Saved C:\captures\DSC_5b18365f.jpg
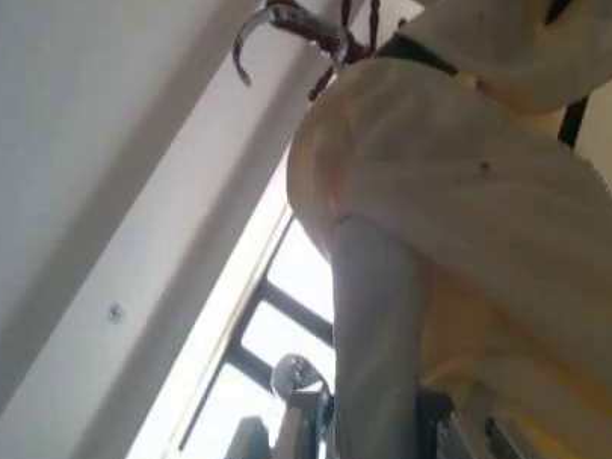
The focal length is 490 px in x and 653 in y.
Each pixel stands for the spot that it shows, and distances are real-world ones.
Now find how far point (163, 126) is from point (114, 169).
around 0.36 m
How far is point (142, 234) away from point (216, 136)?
around 0.75 m
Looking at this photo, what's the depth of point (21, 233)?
around 2.25 m
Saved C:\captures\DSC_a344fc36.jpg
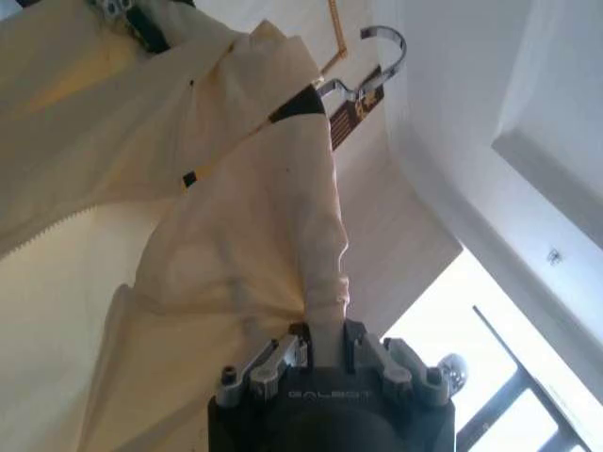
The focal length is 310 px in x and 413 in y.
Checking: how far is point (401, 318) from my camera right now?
around 3.26 m
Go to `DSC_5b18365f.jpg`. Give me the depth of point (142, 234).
around 2.92 m
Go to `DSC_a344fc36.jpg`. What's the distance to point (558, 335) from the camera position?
around 2.73 m
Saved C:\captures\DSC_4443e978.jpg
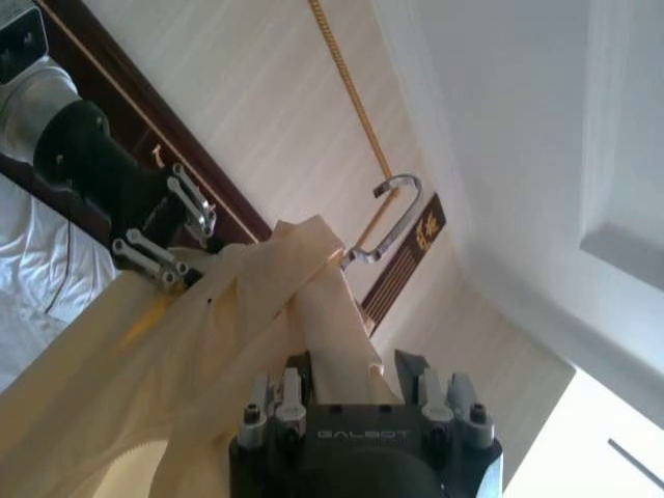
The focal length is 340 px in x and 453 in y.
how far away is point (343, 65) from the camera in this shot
around 1.94 m
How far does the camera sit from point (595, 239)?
around 2.19 m
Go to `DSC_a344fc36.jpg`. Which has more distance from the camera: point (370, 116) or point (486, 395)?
point (486, 395)
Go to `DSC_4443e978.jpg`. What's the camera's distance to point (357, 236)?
around 2.45 m
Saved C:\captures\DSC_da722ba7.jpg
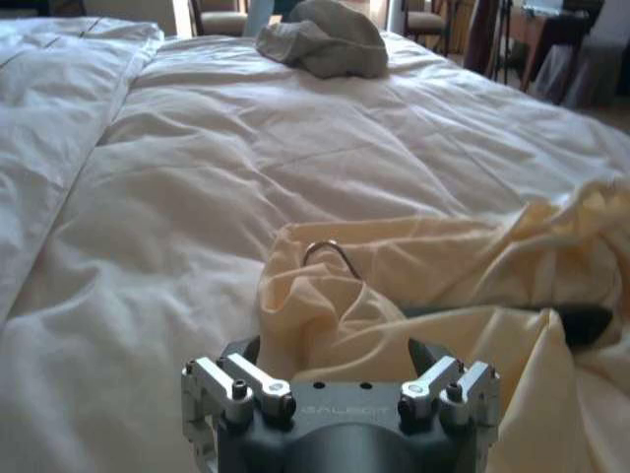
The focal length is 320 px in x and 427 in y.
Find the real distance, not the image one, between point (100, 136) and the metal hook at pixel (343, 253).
around 0.49 m
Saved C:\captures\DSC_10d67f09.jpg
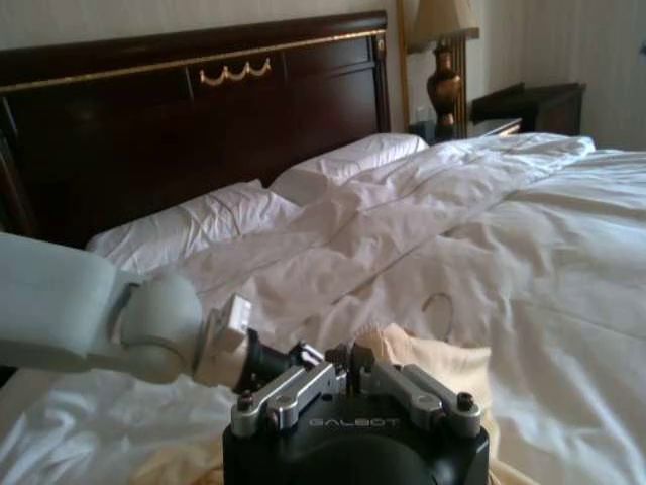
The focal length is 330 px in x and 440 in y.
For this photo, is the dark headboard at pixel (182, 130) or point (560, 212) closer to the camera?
point (560, 212)
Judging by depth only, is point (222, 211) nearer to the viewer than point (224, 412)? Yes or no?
no
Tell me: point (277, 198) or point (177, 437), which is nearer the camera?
point (177, 437)
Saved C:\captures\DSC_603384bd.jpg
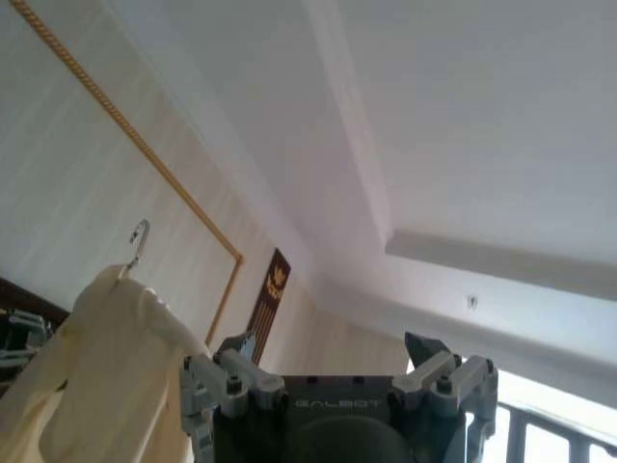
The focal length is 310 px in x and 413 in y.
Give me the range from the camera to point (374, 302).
around 3.73 m
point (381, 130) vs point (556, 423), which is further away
point (556, 423)
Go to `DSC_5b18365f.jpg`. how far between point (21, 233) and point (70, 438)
around 1.14 m
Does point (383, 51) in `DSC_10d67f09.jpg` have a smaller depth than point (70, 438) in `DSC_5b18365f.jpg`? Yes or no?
yes
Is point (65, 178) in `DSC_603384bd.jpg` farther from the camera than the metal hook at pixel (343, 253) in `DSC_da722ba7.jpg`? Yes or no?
yes
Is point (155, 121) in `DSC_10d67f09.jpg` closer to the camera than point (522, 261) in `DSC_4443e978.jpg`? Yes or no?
yes
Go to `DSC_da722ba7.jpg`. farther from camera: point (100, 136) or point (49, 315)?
point (100, 136)
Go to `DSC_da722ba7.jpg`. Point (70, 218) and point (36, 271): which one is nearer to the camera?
point (36, 271)
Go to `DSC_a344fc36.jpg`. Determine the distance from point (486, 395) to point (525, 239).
around 1.95 m
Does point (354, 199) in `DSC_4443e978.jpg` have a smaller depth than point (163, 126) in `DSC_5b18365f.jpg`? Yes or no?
yes
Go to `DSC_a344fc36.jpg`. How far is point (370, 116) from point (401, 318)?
around 1.63 m
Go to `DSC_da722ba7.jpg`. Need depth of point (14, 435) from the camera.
around 0.24 m
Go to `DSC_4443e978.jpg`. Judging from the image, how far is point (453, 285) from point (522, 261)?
around 0.81 m
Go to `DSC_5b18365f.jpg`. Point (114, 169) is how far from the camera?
around 2.68 m
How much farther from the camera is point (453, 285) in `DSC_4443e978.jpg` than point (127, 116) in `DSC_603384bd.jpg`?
1.85 m
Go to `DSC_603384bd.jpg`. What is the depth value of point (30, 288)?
around 1.46 m
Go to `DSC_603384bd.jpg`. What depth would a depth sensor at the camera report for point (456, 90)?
around 1.63 m
